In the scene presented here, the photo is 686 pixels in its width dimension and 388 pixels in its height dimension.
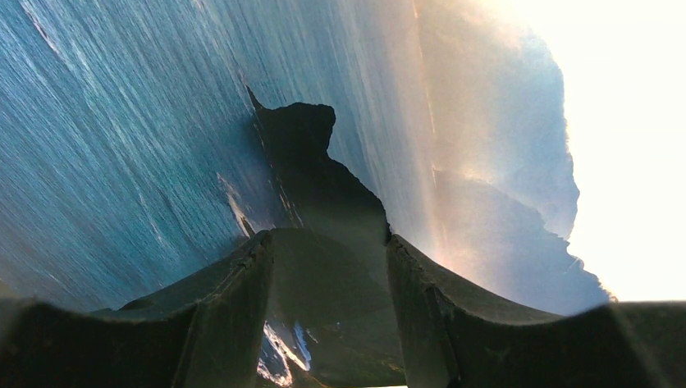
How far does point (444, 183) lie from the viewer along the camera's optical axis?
0.132 m

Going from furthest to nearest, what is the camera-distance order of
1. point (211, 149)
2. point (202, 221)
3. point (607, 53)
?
1. point (202, 221)
2. point (211, 149)
3. point (607, 53)

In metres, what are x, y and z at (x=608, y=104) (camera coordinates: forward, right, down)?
(0.110, 0.082, -0.028)

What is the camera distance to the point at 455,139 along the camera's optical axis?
0.122 m

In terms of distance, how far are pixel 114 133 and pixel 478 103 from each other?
13.8cm

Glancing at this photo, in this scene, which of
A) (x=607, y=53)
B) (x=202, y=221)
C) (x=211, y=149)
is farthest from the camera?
(x=202, y=221)

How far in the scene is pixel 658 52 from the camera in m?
0.101

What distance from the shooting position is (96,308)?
0.691 ft

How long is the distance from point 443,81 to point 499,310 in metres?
0.073

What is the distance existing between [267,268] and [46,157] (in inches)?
4.39

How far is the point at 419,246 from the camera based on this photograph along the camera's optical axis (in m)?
0.150

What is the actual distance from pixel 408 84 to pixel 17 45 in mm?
138

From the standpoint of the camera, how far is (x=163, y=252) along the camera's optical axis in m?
0.172

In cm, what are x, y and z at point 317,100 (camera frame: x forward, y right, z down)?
(12.1, -0.9, -3.2)

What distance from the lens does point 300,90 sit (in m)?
0.120

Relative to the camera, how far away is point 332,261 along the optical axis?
15.8 cm

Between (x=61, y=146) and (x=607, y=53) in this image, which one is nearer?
(x=607, y=53)

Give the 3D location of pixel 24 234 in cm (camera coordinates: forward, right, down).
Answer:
(18.2, -16.9, 2.1)

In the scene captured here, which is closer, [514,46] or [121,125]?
[514,46]

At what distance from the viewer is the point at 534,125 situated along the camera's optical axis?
11.7cm

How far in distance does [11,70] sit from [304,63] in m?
0.112

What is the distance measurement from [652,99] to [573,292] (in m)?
0.083

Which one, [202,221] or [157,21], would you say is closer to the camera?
[157,21]
